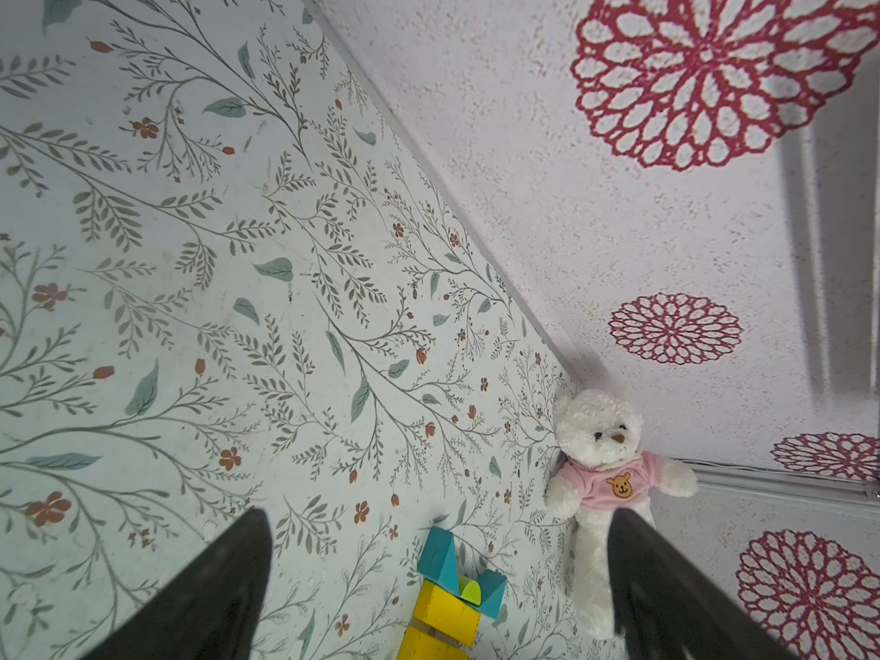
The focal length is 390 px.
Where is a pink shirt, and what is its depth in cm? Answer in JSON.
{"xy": [614, 488], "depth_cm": 58.0}
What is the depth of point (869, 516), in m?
0.694
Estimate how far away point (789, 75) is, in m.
0.311
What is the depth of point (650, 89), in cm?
35.2
